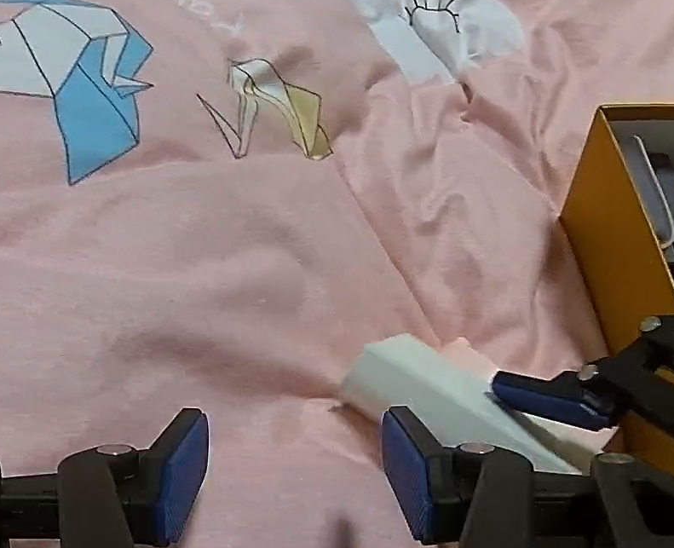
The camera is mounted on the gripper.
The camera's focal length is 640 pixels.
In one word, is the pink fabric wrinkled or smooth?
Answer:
Wrinkled
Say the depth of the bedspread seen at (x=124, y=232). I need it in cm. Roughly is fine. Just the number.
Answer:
21
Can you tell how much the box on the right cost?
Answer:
No, I can't tell its price from the picture.
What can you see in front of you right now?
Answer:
I see a pink printed fabric with a pale folded object lying on it, an open orange-yellow box at the right, and black gripper parts with blue pads.
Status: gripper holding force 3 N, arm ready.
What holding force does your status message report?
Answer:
The reported holding force is 3 N.
